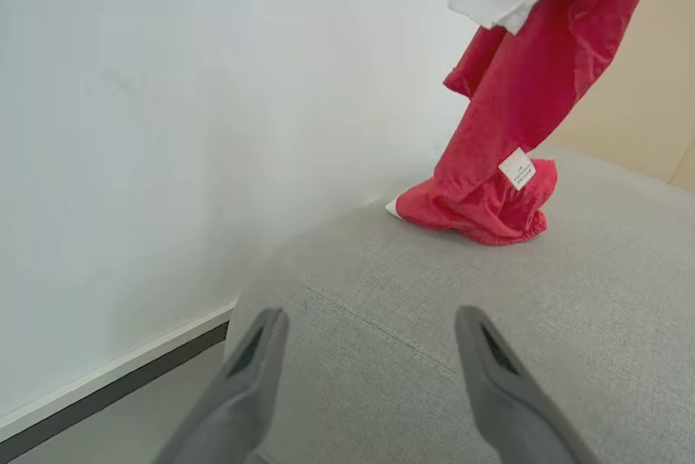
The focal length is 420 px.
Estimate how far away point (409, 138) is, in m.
1.05
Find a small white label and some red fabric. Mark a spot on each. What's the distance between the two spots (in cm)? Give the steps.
Small white label: at (518, 166), depth ≈ 40.6 cm
Red fabric: at (525, 74), depth ≈ 35.7 cm
Difference in the image plane ≈ 6.8 cm
Depth difference = 40.6 − 35.7 = 4.9 cm
Total distance = √(difference in the image plane² + depth difference²) = √(6.8² + 4.9²) = 8.4 cm
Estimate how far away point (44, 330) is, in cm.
48.5
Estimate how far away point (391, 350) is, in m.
0.35
